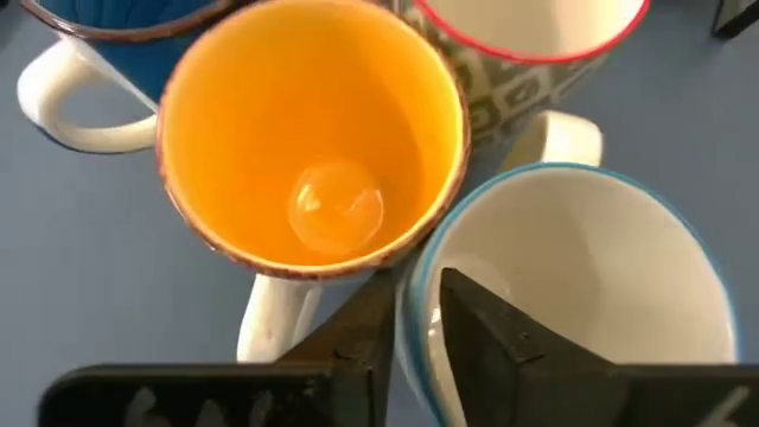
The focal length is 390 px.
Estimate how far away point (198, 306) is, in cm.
19.1
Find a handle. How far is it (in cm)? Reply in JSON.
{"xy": [59, 71], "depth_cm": 12.7}
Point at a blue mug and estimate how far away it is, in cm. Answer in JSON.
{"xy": [127, 37], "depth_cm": 10.9}
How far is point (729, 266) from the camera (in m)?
0.204
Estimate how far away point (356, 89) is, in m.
0.134
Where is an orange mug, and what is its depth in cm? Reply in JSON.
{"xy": [312, 146], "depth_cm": 15.1}
